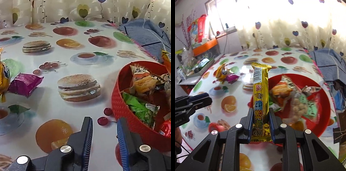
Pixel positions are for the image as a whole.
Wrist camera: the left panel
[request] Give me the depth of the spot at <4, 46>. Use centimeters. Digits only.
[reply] 41.1
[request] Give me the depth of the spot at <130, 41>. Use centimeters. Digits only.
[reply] 53.0
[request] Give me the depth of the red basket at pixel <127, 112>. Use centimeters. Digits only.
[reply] 21.7
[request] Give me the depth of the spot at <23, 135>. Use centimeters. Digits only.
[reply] 21.6
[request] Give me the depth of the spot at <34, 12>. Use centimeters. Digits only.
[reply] 55.6
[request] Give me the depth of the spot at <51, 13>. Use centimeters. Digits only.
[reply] 58.6
